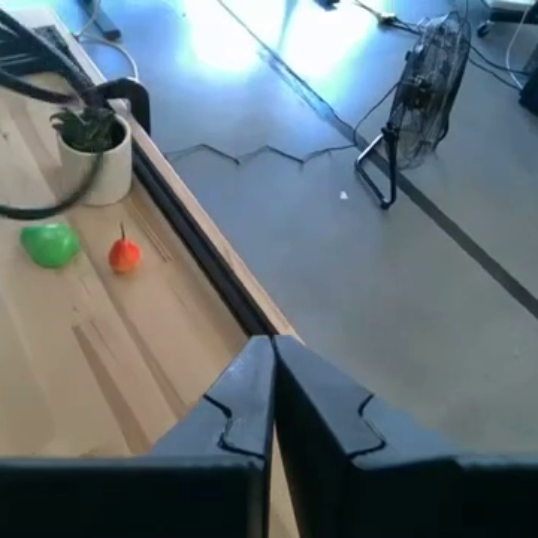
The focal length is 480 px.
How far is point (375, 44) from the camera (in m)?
2.706
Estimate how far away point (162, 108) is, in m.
2.098
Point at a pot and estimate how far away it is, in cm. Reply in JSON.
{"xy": [114, 178], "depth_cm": 51.5}
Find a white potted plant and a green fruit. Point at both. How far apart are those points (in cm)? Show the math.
White potted plant: at (91, 127), depth ≈ 49.3 cm
Green fruit: at (48, 239), depth ≈ 47.7 cm
Difference across the image ≈ 12.2 cm
Depth difference = 49.3 - 47.7 = 1.6 cm
Distance = √(difference across the image² + depth difference²) = √(12.2² + 1.6²) = 12.3 cm
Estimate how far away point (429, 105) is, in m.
1.780
